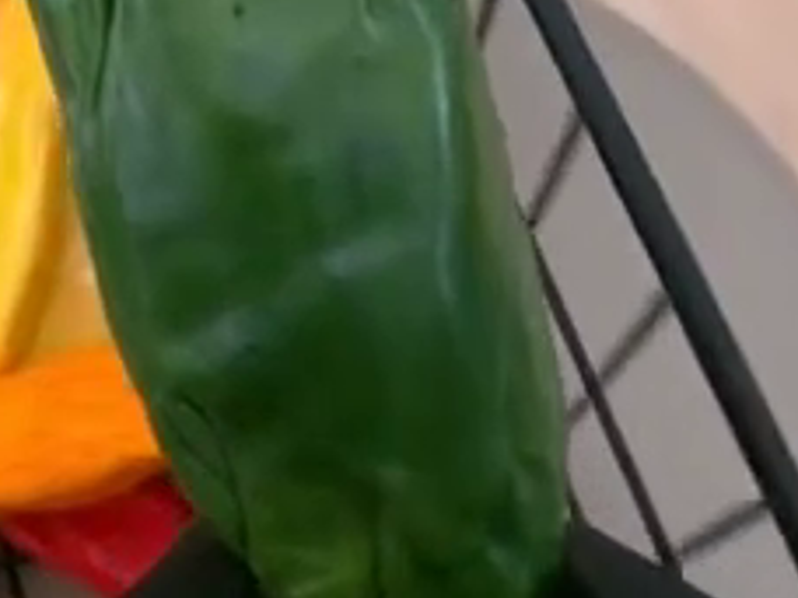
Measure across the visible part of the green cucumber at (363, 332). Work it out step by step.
True size: about 3.2 cm
Endpoints: (141, 390), (541, 286)
Size in pixels = sqrt((541 - 141)^2 + (390 - 286)^2) = 413 px
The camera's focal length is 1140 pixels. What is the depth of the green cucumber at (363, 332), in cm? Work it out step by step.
Depth = focal length * true size / size in pixels = 1140 * 3.2 / 413 = 8.8 cm
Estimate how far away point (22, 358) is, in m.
0.237
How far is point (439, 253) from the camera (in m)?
0.081
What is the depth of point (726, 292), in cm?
26.8
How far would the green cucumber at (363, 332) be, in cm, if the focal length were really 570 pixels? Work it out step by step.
Depth = focal length * true size / size in pixels = 570 * 3.2 / 413 = 4.4 cm
